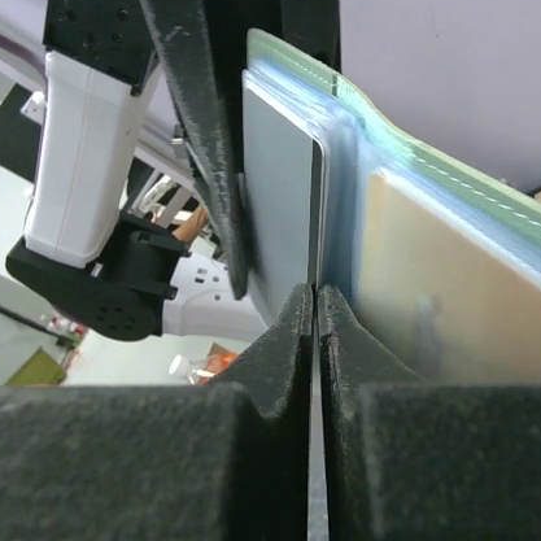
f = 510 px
Query: Sweeping across the image from its left edge, which of the pale grey card at (279, 178) or the tan card at (467, 295) would the gripper draw level with first?
Result: the pale grey card
Query: Would denying that the pale grey card at (279, 178) is to the right of the tan card at (467, 295) be a mistake?
Result: no
